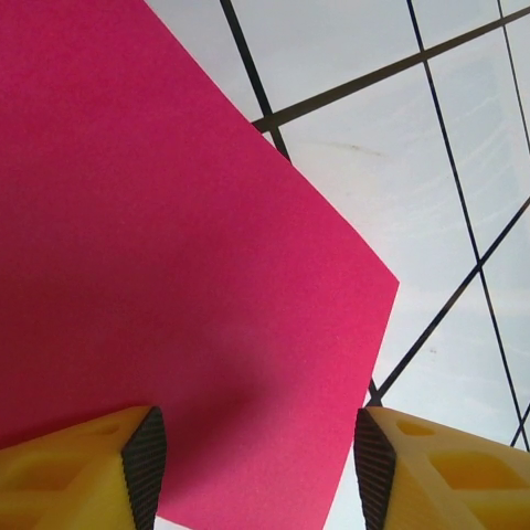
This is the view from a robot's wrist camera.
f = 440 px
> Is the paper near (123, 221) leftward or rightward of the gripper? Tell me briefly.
Left, I think.
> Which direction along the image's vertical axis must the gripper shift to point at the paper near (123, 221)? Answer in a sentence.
Shift up.
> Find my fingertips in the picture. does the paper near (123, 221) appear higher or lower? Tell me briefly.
In the picture, the paper near (123, 221) appears higher than the fingertips.
